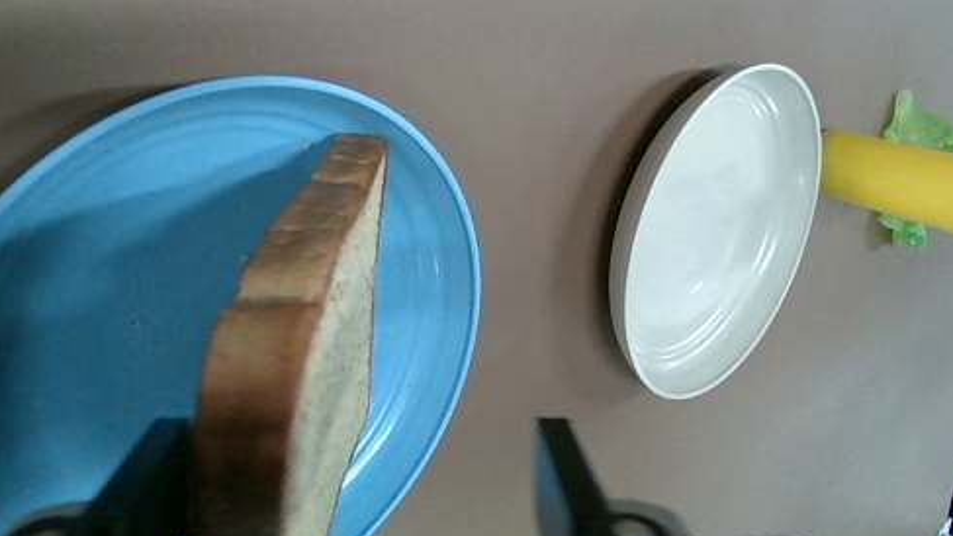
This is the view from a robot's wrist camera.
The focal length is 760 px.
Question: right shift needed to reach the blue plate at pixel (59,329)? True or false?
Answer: false

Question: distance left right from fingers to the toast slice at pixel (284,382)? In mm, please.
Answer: left: 13

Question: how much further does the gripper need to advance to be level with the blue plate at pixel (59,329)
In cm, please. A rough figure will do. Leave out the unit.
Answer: 6

